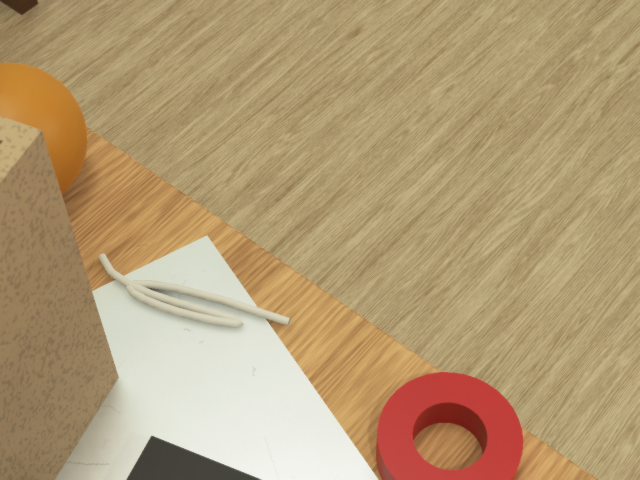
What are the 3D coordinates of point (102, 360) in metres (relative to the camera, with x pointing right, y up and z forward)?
(-0.096, -0.053, 0.495)

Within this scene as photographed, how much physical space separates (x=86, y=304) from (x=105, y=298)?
0.279 feet

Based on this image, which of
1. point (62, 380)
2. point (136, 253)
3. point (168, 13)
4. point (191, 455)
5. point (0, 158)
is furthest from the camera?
point (168, 13)

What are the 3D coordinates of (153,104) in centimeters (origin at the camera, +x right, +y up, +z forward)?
(-27.0, 22.0, 181.8)

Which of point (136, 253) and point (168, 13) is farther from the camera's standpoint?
point (168, 13)

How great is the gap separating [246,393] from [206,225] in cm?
10.1

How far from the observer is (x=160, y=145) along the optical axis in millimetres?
1765

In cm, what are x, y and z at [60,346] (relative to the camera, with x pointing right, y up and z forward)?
(-10.4, -4.3, 45.1)

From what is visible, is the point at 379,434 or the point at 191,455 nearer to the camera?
the point at 191,455

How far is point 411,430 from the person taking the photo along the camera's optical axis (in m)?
0.48

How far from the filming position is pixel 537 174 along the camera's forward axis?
172.2 cm

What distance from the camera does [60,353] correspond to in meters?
0.45

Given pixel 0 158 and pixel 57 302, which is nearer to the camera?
pixel 0 158

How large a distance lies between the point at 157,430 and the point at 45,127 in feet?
0.51

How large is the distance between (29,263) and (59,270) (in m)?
0.02

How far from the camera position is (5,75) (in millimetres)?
541

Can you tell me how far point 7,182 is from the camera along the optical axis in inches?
14.70

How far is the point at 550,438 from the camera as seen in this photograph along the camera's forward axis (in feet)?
4.78

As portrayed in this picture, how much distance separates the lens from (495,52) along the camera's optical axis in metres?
1.88

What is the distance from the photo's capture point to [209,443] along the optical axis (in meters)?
0.50

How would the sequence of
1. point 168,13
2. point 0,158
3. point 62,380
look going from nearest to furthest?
point 0,158 < point 62,380 < point 168,13

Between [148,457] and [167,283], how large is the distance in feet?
0.42
